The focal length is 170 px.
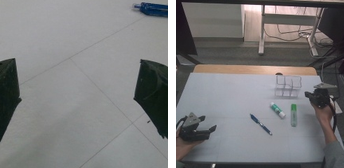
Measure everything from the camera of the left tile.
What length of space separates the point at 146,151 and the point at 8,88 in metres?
0.119

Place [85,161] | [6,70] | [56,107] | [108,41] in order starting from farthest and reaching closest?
[108,41], [56,107], [85,161], [6,70]

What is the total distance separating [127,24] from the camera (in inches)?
9.12

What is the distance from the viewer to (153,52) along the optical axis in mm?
208

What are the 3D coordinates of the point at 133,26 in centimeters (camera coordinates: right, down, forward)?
(6.2, -7.4, 23.0)

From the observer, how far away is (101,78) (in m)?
0.180

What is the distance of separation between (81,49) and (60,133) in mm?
99

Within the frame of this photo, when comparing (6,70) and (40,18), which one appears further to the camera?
(40,18)

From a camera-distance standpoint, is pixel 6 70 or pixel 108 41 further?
pixel 108 41

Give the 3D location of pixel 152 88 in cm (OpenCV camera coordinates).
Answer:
(3.7, 0.3, 9.8)

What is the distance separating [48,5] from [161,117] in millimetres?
213

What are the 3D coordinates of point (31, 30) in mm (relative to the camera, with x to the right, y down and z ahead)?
(-65, -66, 207)

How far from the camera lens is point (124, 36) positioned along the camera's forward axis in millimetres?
218

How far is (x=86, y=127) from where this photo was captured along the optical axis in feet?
0.490

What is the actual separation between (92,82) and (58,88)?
3.5 centimetres

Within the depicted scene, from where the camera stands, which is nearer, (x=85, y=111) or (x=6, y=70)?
(x=6, y=70)

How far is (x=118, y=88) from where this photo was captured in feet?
0.574

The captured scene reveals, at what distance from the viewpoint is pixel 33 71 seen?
0.175m

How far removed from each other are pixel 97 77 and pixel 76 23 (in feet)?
0.283

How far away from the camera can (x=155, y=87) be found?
3.72 inches

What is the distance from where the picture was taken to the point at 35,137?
13.9 cm

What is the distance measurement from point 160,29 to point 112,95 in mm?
126

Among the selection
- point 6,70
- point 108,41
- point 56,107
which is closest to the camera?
point 6,70
